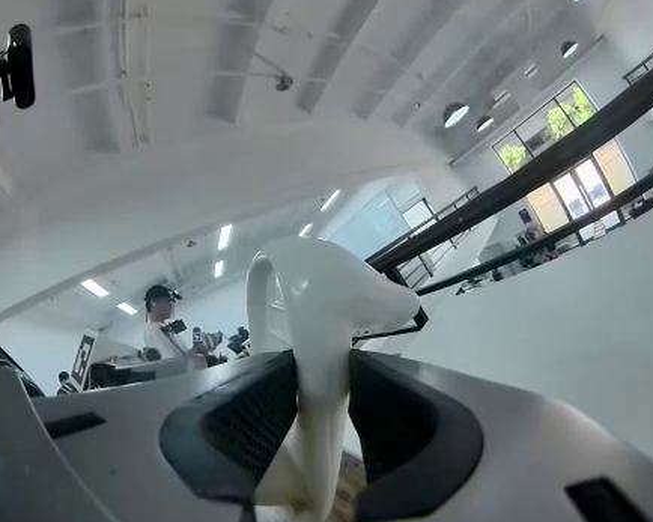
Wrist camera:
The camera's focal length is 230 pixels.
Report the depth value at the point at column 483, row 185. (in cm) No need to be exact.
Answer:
587 centimetres.
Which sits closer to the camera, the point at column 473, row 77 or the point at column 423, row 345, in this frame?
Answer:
The point at column 423, row 345.
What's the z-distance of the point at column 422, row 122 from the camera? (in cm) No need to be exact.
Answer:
538 centimetres.
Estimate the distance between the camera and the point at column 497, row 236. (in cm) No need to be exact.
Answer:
602 centimetres.
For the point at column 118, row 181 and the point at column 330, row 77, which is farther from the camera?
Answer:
The point at column 330, row 77.
